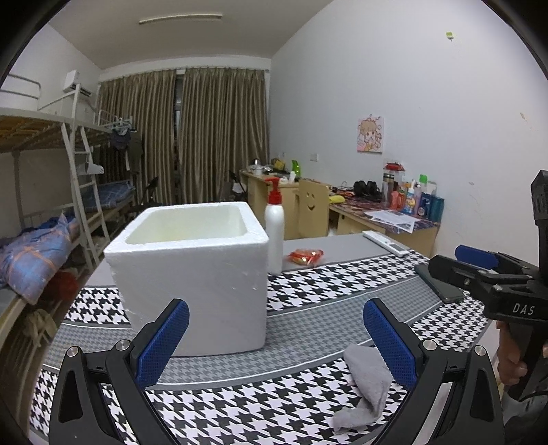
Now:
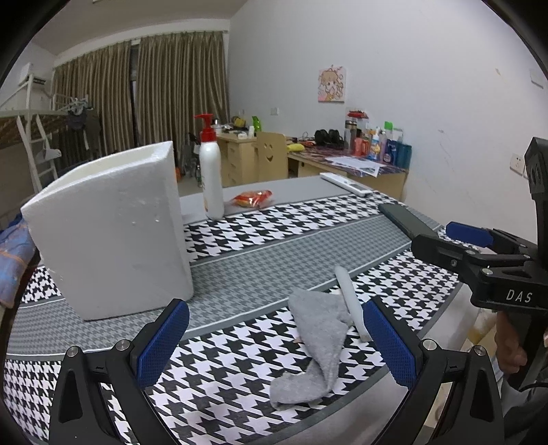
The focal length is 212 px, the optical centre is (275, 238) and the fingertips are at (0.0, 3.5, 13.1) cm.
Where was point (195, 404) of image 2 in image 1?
[269, 432]
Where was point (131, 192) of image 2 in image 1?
[235, 264]
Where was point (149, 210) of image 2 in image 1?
[249, 279]
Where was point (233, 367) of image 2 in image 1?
[300, 403]
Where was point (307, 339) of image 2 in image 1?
[361, 382]
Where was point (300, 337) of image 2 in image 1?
[354, 381]
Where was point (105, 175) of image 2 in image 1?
[213, 246]
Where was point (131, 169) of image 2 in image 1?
[240, 246]
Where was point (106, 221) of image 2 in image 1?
[206, 284]
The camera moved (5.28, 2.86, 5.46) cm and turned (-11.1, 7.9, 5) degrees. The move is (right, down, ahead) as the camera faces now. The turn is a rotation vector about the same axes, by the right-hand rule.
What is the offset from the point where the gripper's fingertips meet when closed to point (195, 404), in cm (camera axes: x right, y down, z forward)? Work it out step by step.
In image 1: (269, 432)
Lens distortion: too large to triangulate
Depth by eye ~ 12.5 cm
Right of the camera ~ -6.6 cm
Down from the camera ~ 13.8 cm
From the fingertips = (right, down, depth) - fingertips = (-6.6, 13.8, 12.5) - (0.0, 3.5, 13.1) = (-6.6, 10.3, -0.6) cm
Is that point where the fingertips would close? no
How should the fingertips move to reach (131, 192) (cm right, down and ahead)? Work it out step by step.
In image 1: (235, 264)
Lens distortion: too large to triangulate
Depth by eye ~ 13.9 cm
Right of the camera ~ -11.7 cm
Down from the camera ~ -3.7 cm
From the fingertips = (right, down, depth) - fingertips = (-11.7, -3.7, 13.9) - (0.0, 3.5, 13.1) = (-11.7, -7.2, 0.8) cm
Is that point where the fingertips would close? no
